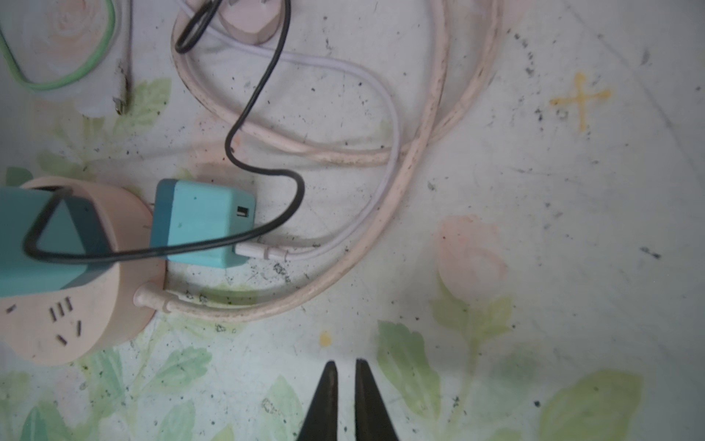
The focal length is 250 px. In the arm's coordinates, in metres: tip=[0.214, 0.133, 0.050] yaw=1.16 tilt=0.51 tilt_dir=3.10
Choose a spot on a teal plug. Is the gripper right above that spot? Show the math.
Teal plug: pixel (199, 212)
Going straight down, the gripper lands at: (358, 331)
Gap right in the picture ~ -0.080 m
Gap up in the picture ~ 0.061 m
Picture right, in the arm's axes = (cos(yaw), sin(yaw)) = (cos(1.16), sin(1.16)) = (0.399, 0.917)
Picture up, in the arm's axes = (-sin(yaw), cos(yaw)) = (-0.917, 0.399)
Move = gap right * picture right + gap up * picture up = -0.080 * (0.399, 0.917) + 0.061 * (-0.917, 0.399) = (-0.088, -0.049) m
Goal = tip + move = (0.214, 0.133) + (-0.088, -0.049) = (0.126, 0.084) m
Distance to move = sqrt((-0.088)**2 + (-0.049)**2) = 0.101 m
Lined up (within 0.02 m)? 0.101 >= 0.02, so no
